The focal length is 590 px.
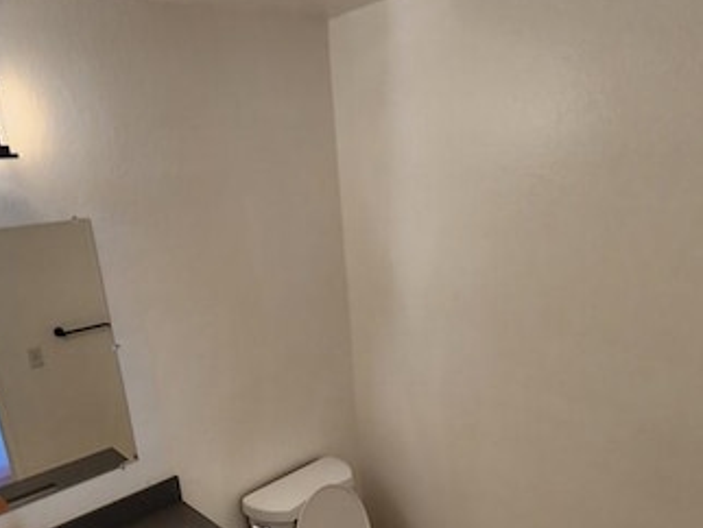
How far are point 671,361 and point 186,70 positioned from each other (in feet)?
5.15

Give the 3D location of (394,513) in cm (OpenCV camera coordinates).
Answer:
(18, 105, 236)

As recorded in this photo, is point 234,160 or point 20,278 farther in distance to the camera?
point 234,160

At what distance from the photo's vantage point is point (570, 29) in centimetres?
162

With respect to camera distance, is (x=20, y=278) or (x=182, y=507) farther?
(x=182, y=507)

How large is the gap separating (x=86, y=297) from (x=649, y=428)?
1.60m

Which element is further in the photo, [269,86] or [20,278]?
[269,86]

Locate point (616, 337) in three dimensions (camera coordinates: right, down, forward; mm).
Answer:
(712, 210, 1627)

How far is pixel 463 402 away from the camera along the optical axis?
2.03 meters

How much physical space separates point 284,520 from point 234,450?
301mm

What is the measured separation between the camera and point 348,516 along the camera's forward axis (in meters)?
2.12

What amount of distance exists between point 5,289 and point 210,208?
0.64 meters

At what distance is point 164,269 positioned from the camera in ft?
5.94

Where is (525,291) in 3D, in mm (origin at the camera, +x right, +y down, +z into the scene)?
(513, 96, 1804)

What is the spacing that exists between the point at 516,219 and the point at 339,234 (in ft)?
2.39

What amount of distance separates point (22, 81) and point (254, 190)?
2.39ft

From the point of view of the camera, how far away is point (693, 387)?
4.93ft

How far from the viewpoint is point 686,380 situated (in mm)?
1512

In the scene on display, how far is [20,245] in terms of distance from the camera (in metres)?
1.55

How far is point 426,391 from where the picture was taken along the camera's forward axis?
214cm

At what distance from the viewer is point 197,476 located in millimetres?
1920
